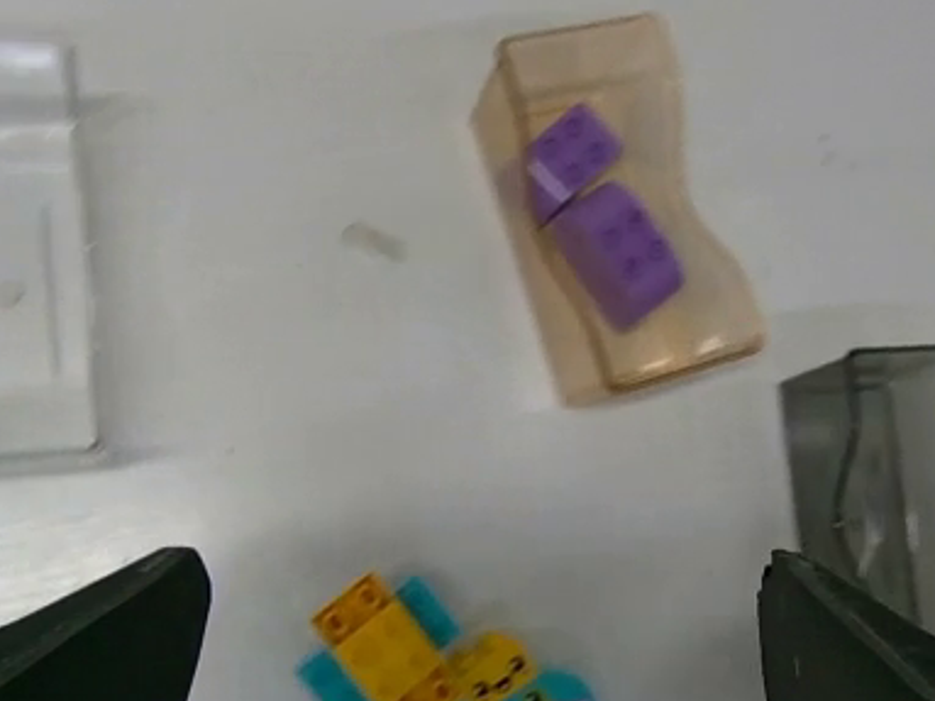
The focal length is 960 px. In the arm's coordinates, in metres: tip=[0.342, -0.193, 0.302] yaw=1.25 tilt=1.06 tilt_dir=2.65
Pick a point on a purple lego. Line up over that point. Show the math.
Purple lego: pixel (565, 159)
Going straight down, the gripper lands at: (295, 598)
Error right in the image ≈ 0.114 m
Error up in the image ≈ 0.205 m
Image right, in the arm's axes = (cos(yaw), sin(yaw)) = (cos(1.25), sin(1.25)) = (0.315, 0.949)
Image up, in the arm's axes = (-sin(yaw), cos(yaw)) = (-0.949, 0.315)
Move = error right × image right + error up × image up = 0.114 × (0.315, 0.949) + 0.205 × (-0.949, 0.315) = (-0.159, 0.173) m
New position = tip + move = (0.342, -0.193) + (-0.159, 0.173) = (0.183, -0.020) m
Length of the move = √((-0.159)² + 0.173²) = 0.235 m
Lined up already (within 0.02 m)? 0.235 ≥ 0.02, so no
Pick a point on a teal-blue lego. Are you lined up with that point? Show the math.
Teal-blue lego: pixel (321, 672)
Going straight down, the gripper lands at: (295, 598)
Error right in the image ≈ 0.009 m
Error up in the image ≈ -0.030 m
Image right, in the arm's axes = (cos(yaw), sin(yaw)) = (cos(1.25), sin(1.25)) = (0.315, 0.949)
Image up, in the arm's axes = (-sin(yaw), cos(yaw)) = (-0.949, 0.315)
Move = error right × image right + error up × image up = 0.009 × (0.315, 0.949) + (-0.030) × (-0.949, 0.315) = (0.031, -0.001) m
New position = tip + move = (0.342, -0.193) + (0.031, -0.001) = (0.373, -0.194) m
Length of the move = √(0.031² + (-0.001)²) = 0.031 m
Lined up (within 0.02 m)? 0.031 ≥ 0.02, so no
